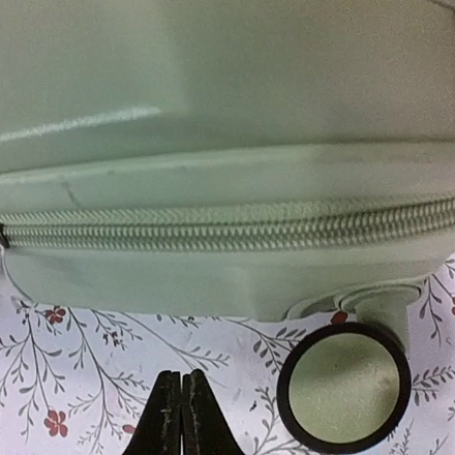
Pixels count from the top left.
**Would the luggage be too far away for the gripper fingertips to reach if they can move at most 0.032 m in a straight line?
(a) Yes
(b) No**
(a) Yes

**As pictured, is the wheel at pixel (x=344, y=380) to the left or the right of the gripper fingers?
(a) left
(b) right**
(b) right

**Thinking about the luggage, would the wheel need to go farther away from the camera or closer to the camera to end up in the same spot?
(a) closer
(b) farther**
(a) closer

